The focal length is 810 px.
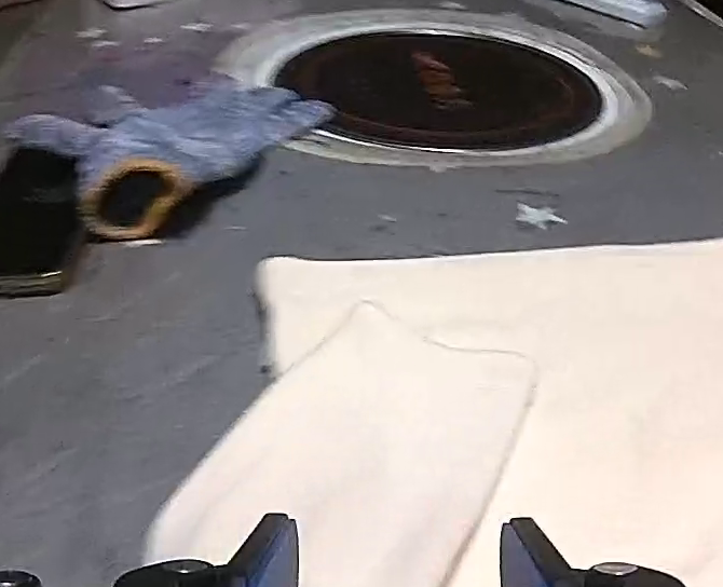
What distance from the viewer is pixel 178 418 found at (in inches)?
11.16

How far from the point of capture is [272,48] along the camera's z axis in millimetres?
611

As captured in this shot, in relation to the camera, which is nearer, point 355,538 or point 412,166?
point 355,538

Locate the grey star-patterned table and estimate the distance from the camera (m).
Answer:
(72, 399), 0.289 m

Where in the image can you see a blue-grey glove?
[180,138]

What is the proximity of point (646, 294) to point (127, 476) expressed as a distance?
23.0 centimetres

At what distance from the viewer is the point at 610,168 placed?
450 mm

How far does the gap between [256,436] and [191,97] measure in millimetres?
316

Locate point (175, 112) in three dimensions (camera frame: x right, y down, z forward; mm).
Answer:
(-109, -106, 454)

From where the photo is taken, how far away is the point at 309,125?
48.2 cm

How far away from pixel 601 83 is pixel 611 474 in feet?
1.314

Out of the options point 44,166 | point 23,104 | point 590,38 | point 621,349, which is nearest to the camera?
point 621,349

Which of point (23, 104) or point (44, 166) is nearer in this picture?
point (44, 166)

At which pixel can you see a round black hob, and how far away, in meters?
(445, 89), 0.551 meters

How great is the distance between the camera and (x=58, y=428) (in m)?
0.277

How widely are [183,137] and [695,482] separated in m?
0.318

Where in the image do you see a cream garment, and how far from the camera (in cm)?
(665, 357), 30.7 cm

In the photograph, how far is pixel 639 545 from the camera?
0.231 meters

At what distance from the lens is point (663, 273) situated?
0.353 m

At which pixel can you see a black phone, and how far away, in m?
(13, 221), 0.379 m

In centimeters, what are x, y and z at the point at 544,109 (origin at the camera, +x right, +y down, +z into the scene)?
(12.3, -12.6, 52.5)

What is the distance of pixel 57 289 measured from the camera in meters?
0.343
